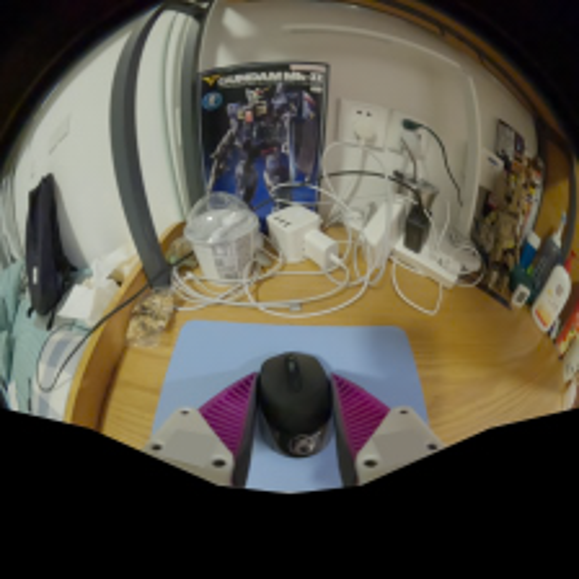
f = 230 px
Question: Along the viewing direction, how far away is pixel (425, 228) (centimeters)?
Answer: 27.0 centimeters.

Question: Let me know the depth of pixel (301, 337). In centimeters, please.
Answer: 24.1 centimeters.

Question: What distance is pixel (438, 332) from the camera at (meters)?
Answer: 0.244 meters.

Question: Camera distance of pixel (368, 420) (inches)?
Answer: 3.8 inches.

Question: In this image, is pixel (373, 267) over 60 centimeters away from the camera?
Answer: No.

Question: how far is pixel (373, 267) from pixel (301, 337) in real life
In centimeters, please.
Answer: 14.9 centimeters.

